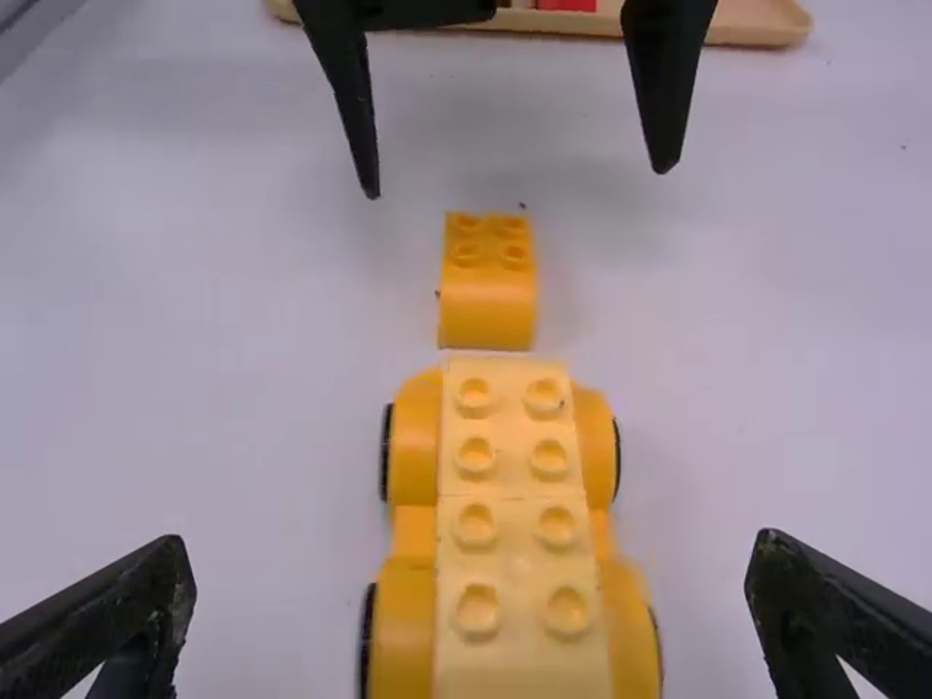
How much is the width of the block @ (490, 265) in inches? Answer: 1.2 inches.
